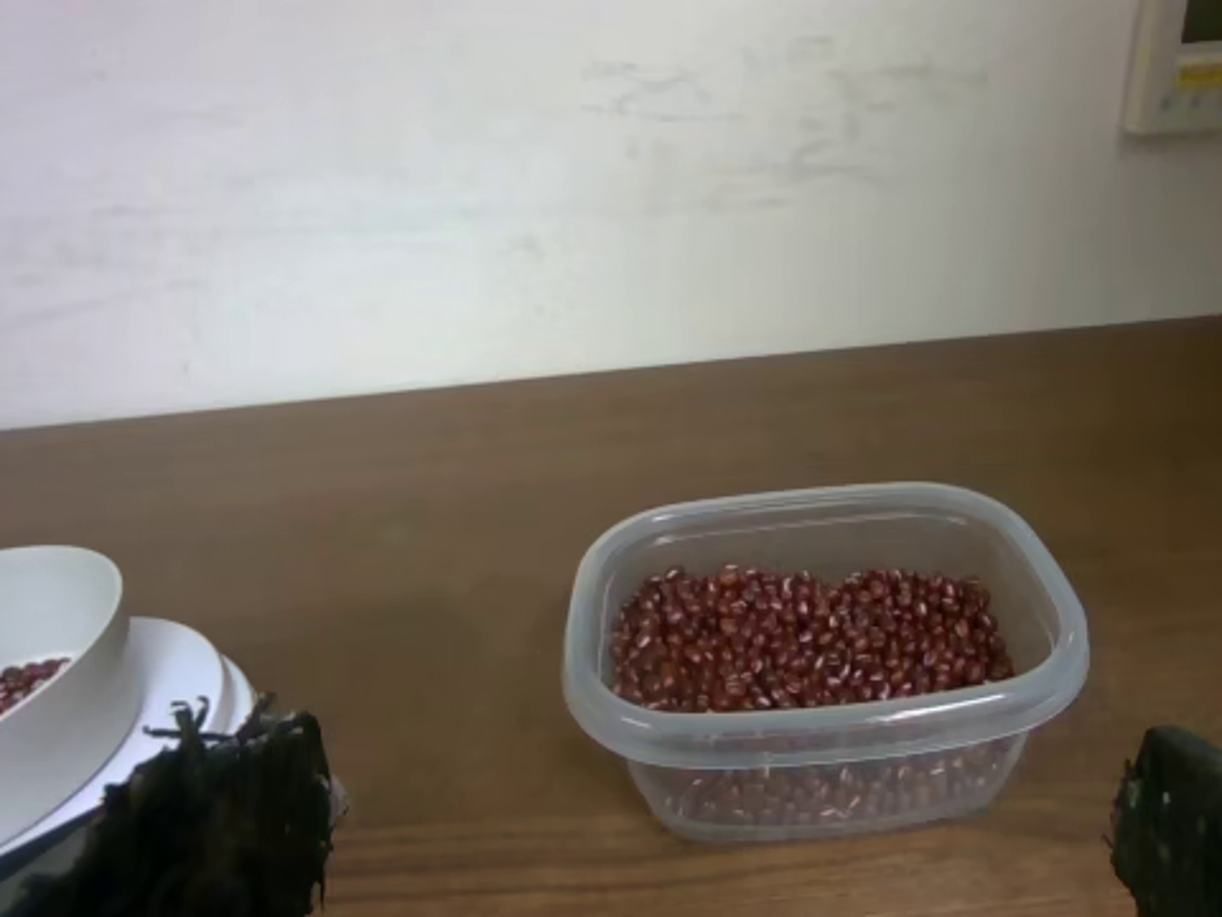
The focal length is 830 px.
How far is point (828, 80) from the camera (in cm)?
54.4
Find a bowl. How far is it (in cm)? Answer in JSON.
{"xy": [899, 762], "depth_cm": 24.3}
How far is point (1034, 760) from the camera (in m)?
0.295
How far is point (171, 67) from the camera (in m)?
0.511
